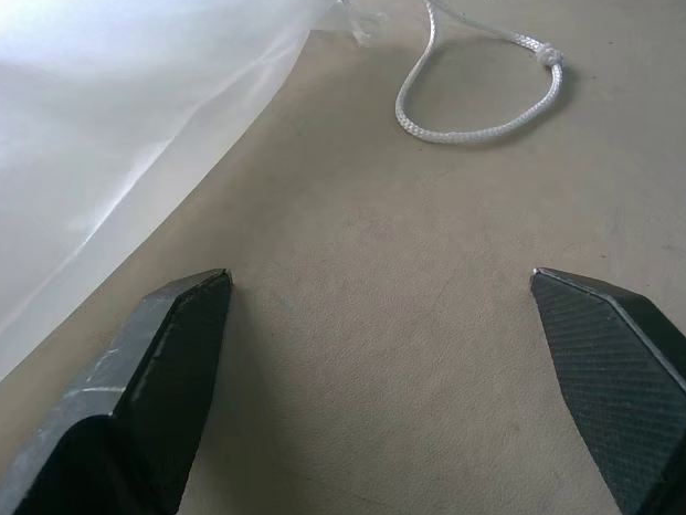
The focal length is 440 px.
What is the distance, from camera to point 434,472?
8.3 cm

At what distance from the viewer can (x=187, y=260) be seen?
0.11 metres

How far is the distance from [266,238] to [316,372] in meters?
0.04

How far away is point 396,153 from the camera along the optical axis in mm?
133

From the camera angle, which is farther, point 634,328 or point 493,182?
point 493,182

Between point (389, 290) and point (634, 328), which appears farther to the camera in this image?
point (389, 290)

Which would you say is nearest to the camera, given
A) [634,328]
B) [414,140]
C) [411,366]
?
[634,328]

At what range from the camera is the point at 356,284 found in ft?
0.35

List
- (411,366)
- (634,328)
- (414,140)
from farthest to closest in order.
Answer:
(414,140), (411,366), (634,328)

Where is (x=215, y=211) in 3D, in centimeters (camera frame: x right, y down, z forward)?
(-3.5, -1.2, 11.9)

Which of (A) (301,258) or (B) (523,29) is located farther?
(B) (523,29)

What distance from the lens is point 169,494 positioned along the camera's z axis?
0.230 ft

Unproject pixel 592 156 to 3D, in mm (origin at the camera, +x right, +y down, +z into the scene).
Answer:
(74, -30, 129)

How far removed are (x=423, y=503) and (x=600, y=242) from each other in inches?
3.13

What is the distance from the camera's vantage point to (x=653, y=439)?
63mm

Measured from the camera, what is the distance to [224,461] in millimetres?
84

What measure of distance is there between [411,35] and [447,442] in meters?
0.14

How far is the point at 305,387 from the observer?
9.3 centimetres

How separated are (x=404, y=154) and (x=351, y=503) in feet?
0.31

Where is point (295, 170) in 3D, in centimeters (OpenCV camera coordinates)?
(-1.4, -2.5, 12.8)

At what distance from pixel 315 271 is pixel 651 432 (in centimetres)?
7.3

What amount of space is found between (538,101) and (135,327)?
139mm

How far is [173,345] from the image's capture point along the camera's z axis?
0.07 m
